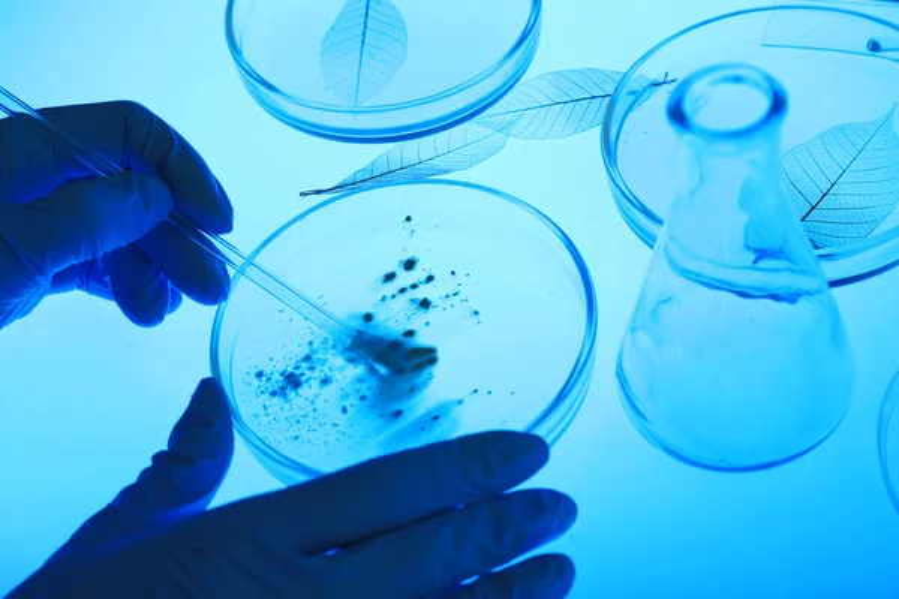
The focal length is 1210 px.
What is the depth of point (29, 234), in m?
0.275
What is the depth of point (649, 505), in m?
0.272
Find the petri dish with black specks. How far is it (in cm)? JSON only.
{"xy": [445, 304], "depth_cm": 31.0}
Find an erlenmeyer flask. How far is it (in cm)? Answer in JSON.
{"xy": [734, 295], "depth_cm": 24.9}
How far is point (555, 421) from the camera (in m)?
0.267
